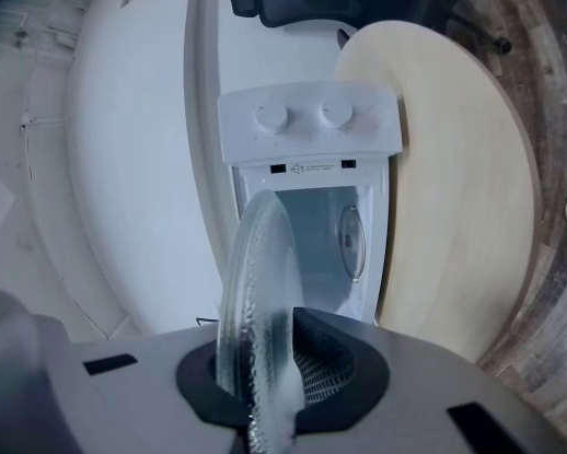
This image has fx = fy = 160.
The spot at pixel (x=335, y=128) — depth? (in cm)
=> Roughly 17.9 cm.
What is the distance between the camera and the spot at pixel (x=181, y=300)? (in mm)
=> Roughly 1262 mm.
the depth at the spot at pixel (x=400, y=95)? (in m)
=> Roughly 0.172 m.
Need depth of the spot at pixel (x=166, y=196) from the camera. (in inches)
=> Roughly 36.3 in.
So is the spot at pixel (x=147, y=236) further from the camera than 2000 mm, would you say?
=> Nope.
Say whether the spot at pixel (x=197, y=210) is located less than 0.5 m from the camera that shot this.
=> Nope.
